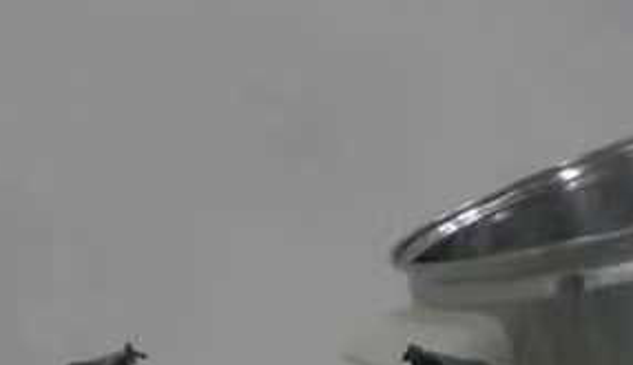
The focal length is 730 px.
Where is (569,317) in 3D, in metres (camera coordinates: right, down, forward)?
(0.087, 0.047, 0.263)

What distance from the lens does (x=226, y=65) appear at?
0.627m

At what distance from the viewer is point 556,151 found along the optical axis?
2.321 feet

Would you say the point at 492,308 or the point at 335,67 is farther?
the point at 335,67

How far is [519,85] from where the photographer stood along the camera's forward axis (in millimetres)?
701

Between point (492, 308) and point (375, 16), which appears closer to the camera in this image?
point (492, 308)

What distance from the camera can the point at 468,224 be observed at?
1.461 ft

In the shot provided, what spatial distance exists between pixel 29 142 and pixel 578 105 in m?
0.501

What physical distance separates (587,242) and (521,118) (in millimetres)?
463

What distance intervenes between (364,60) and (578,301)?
1.417 feet

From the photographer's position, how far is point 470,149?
0.685 metres

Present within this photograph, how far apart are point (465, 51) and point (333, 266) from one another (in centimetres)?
23.2

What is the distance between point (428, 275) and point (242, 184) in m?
0.333

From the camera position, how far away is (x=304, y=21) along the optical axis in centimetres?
64.8

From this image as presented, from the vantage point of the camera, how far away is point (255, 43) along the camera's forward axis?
63.5 centimetres

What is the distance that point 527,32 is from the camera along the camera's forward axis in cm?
70.6

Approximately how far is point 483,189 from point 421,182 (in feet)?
0.197

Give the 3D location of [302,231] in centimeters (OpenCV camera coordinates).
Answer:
(-1.4, 4.3, 64.1)

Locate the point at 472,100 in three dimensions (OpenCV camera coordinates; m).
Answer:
(0.140, -0.075, 0.688)

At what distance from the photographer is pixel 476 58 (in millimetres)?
691

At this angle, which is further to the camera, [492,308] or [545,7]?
[545,7]
